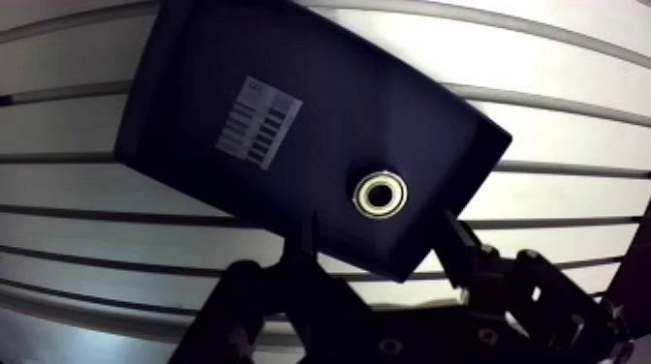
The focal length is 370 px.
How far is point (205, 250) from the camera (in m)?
0.27
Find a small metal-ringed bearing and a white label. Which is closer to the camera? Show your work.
Small metal-ringed bearing: at (381, 189), depth ≈ 23.8 cm
White label: at (265, 108), depth ≈ 21.6 cm
Compare the depths: 21.6 < 23.8
Closer: white label
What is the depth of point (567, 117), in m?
0.22
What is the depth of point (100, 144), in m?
0.23
